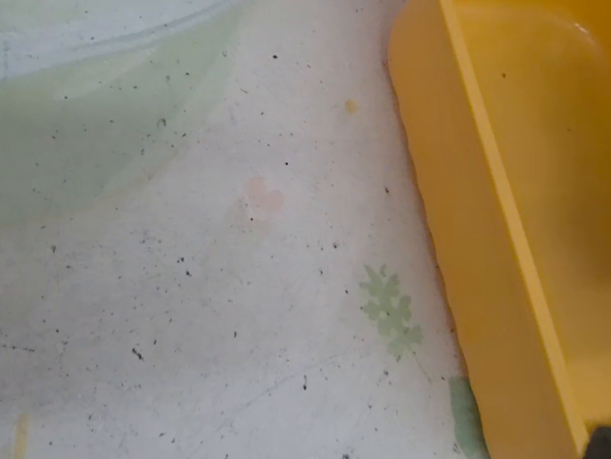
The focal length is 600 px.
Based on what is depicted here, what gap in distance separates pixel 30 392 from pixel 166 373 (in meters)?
0.043

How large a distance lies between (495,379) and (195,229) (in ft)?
0.398

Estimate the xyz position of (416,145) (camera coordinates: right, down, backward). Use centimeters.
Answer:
(4.7, -3.5, -25.8)

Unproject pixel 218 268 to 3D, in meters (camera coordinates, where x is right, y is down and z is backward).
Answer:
(-0.033, 0.012, -0.232)

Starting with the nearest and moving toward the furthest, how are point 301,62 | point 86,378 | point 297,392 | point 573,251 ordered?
point 86,378, point 297,392, point 301,62, point 573,251

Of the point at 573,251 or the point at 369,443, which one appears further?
the point at 573,251

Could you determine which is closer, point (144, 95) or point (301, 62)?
point (144, 95)

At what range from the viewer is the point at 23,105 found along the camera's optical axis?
0.724 feet

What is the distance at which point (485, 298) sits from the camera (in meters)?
0.224

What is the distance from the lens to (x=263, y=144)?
25.1 cm

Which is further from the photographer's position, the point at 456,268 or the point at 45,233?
the point at 456,268

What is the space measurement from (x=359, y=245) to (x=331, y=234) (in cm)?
1.3

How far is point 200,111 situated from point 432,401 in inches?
5.60

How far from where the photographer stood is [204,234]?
0.766 feet

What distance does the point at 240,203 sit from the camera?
0.792 feet

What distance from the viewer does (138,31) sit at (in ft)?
0.799

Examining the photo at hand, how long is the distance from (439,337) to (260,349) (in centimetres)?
7.6

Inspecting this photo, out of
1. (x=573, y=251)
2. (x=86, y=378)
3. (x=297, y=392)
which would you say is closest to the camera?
(x=86, y=378)

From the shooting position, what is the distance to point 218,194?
0.239 metres

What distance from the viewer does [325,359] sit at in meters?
0.238

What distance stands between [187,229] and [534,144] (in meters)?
0.178

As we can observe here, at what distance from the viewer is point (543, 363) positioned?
0.645 feet

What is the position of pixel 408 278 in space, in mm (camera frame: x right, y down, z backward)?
(43, 17, -259)
